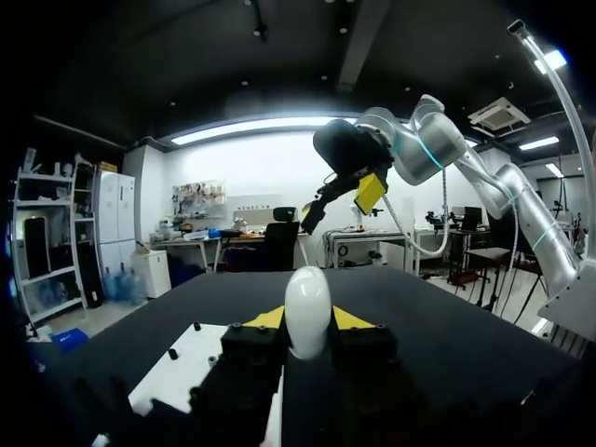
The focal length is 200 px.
**Is the case at [308, 312] further away from the camera than the point at [204, 148]?
A: No
B: Yes**
A

**The point at [305, 177] and the case at [308, 312]: distance?
A: 5.4 feet
B: 10.2 feet**
B

**How far away does the point at [301, 388] sit from the point where this was shot?
A: 0.5 feet
B: 0.9 feet
C: 1.7 feet**
A

**Is distance camera to the point at [262, 167] smaller than 6.7 feet?
A: No
B: Yes**
A

**What's the range from the camera to the point at [305, 177]?
A: 2.7 feet
B: 1.4 feet
C: 5.2 feet
D: 10.0 feet**
D

**Please report the distance between the lens and the point at [440, 179].
A: 6.0 feet
B: 28.6 feet
C: 10.1 feet
D: 17.0 feet**
C

**Estimate the real-world distance between the point at [262, 167] and the point at [163, 138].
A: 1.5 feet
B: 4.2 feet
C: 7.0 feet
D: 2.5 feet**
C

